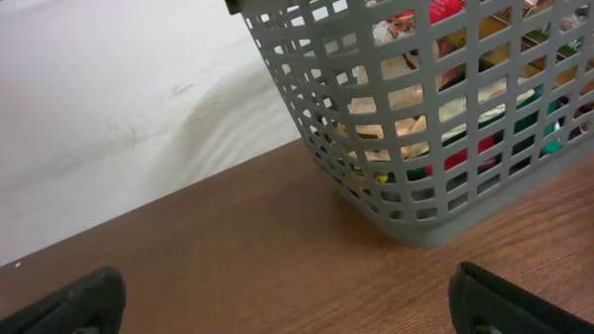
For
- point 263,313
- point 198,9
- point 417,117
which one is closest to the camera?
point 417,117

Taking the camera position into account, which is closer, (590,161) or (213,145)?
(590,161)

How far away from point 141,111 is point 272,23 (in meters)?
0.39

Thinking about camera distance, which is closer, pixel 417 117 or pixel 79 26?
pixel 417 117

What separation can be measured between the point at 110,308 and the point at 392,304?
246 millimetres

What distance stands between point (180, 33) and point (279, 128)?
237mm

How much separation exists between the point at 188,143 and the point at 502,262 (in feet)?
1.68

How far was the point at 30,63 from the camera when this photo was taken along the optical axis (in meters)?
0.49

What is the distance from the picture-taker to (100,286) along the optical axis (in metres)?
0.08

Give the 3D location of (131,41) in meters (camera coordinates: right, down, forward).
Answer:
(-0.266, -0.202, 0.511)

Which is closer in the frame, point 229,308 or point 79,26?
point 229,308

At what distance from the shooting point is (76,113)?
1.746ft

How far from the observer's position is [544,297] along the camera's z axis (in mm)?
242

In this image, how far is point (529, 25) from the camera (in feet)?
0.73

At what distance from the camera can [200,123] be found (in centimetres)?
59.0

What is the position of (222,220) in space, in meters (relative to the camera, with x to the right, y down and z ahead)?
(-0.111, 0.080, 0.481)

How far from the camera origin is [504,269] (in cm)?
27.1

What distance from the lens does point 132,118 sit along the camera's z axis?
0.56 m

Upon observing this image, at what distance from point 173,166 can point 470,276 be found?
1.948 ft

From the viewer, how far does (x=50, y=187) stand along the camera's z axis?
0.57 meters

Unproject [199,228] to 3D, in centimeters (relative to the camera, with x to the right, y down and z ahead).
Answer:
(-14.6, 9.2, 48.3)

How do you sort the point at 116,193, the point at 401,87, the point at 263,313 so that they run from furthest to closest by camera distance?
1. the point at 116,193
2. the point at 263,313
3. the point at 401,87

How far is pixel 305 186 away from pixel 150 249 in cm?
25.2
